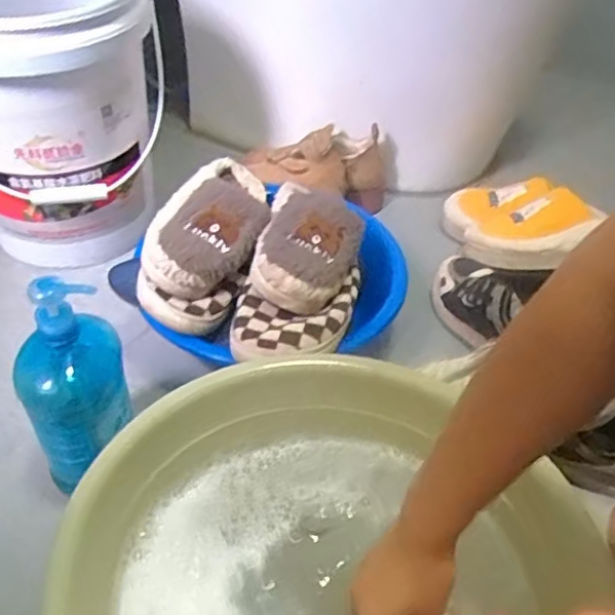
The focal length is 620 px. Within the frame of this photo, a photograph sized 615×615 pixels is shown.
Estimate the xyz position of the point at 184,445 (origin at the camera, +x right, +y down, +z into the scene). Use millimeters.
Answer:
(-113, 127, 559)

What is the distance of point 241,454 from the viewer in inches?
23.81

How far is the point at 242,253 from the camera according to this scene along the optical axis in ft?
2.304

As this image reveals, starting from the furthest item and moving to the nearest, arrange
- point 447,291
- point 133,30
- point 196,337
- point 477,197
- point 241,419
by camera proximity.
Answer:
point 477,197 > point 447,291 > point 133,30 > point 196,337 > point 241,419

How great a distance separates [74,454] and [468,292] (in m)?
0.521

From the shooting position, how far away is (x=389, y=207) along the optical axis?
1.057 m

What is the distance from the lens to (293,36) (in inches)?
43.21

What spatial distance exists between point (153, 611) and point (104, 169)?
0.577 metres

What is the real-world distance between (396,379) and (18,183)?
0.548 meters

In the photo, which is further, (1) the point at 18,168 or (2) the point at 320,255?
(1) the point at 18,168

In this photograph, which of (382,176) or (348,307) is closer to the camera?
(348,307)

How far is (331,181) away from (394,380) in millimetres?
433

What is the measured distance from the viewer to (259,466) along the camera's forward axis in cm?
60.4

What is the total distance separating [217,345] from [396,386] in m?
0.214

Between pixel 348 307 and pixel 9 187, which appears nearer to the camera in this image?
pixel 348 307

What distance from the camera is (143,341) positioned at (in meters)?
0.810

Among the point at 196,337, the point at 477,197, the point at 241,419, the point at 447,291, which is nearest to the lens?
the point at 241,419

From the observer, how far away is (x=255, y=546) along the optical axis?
527 millimetres

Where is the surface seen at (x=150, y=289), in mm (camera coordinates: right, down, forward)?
(-175, -20, 687)

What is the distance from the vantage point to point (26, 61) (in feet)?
2.243

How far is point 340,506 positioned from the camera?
56.5 centimetres

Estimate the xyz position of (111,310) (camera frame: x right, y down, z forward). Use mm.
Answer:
(-256, 4, 799)

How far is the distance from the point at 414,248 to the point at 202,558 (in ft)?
2.283
